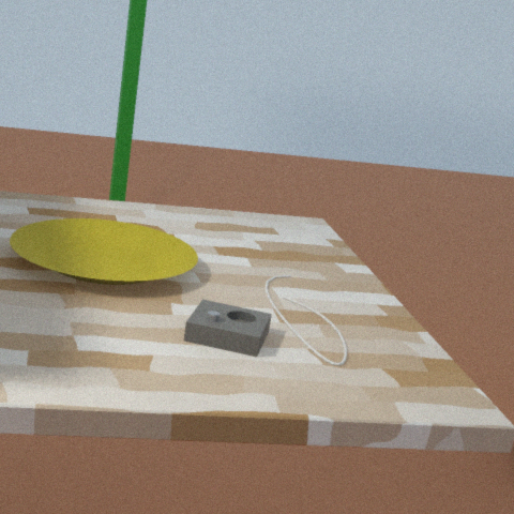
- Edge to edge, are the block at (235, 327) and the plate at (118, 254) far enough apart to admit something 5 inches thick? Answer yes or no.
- No.
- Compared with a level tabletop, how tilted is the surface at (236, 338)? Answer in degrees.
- 89°.
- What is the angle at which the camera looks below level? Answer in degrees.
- 18°.
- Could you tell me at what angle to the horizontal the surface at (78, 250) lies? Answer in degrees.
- 0°.
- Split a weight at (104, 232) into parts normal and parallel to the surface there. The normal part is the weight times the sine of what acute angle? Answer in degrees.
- 67°.
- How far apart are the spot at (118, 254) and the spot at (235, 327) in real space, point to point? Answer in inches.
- 11 inches.
